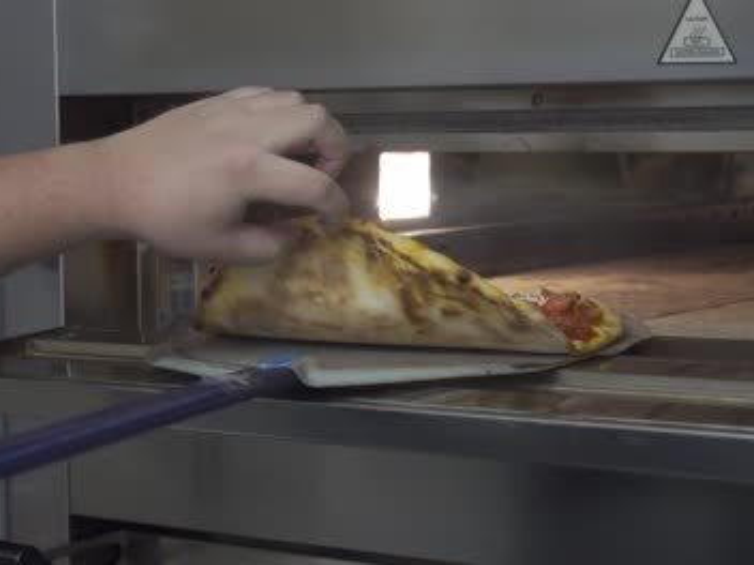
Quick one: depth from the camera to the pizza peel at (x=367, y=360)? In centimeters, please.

121.4 cm.

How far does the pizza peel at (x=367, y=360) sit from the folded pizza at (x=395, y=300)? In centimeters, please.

6.6 cm.

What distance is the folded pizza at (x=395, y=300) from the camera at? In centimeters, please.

126.4 cm.

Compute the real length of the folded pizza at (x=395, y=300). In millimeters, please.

279 mm.

